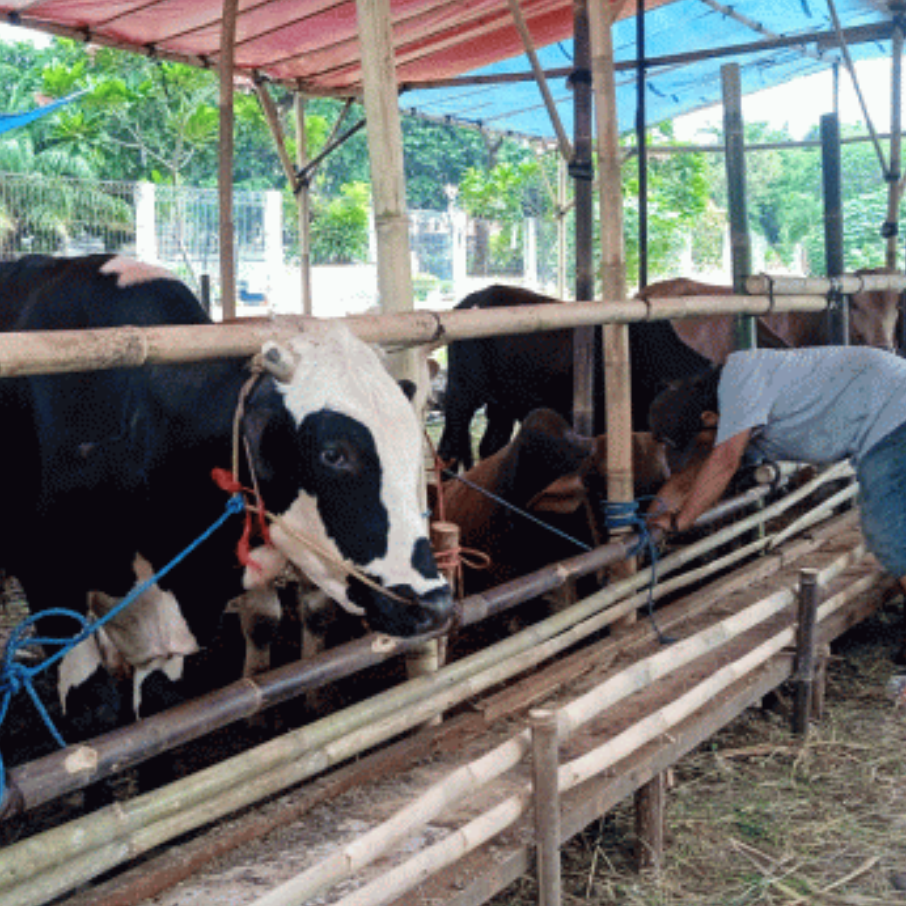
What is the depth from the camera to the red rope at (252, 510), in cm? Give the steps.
Opposite edges: (225, 469), (258, 570)
Physical size across the line of sight ≈ 28.2 cm
Size in pixels = √((258 - 225)² + (570 - 469)²) = 106 px
Focal length ≈ 1220 px
Depth = focal length · physical size / size in pixels = 1220 · 28.2 / 106 = 324.6 cm
